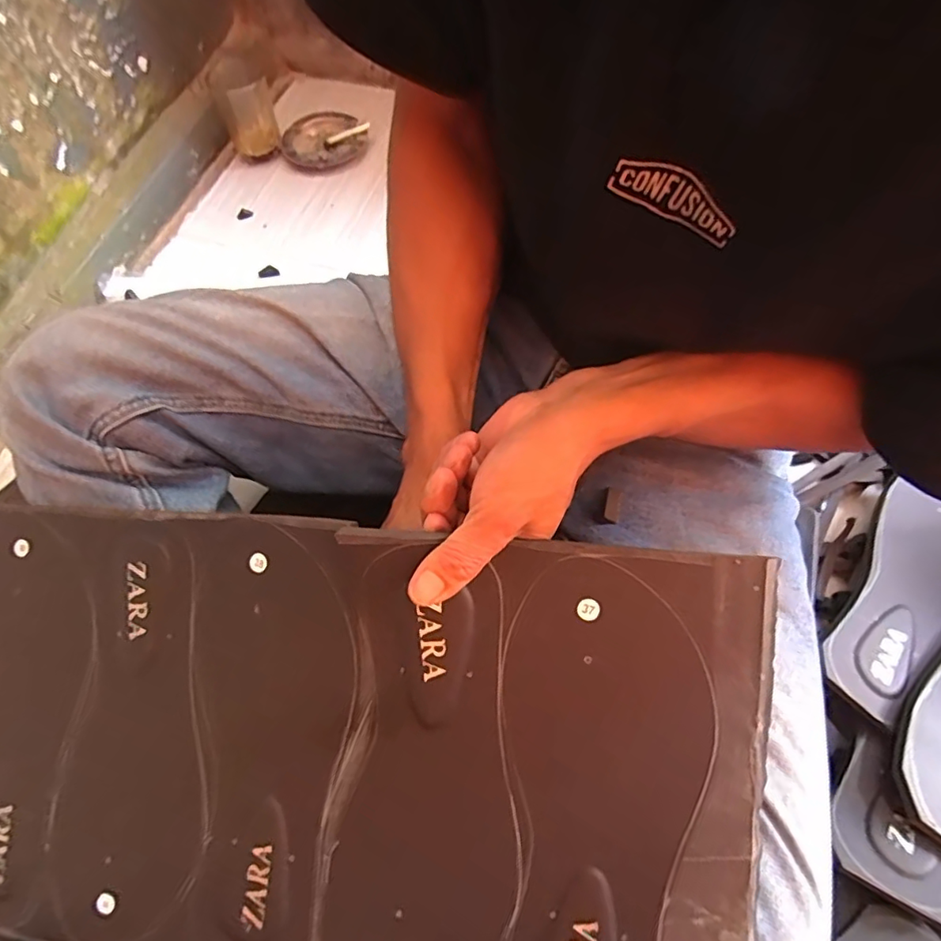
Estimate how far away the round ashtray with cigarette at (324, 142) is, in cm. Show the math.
Opposite edges: (280, 142), (369, 142)
Physical span ≈ 12.3 cm
Span in the image = 369 - 280 = 89 px
Focal length ≈ 550 px
Distance = focal length · physical span / span in the image = 550 · 12.3 / 89 = 76.0 cm
